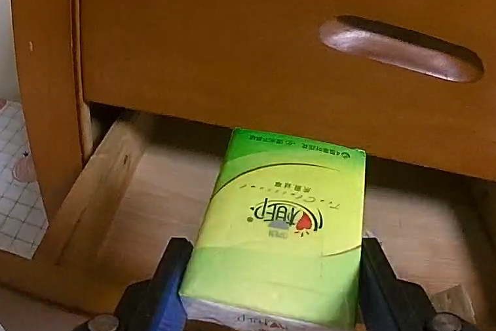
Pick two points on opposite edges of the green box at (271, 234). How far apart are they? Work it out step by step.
True size ≈ 4.6 cm
Endpoints: (203, 220), (359, 253)
Apparent size = √((359 - 203)² + (253 - 220)²) = 159 px
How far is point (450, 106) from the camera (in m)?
0.224
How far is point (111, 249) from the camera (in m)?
0.267
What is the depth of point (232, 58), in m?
0.218
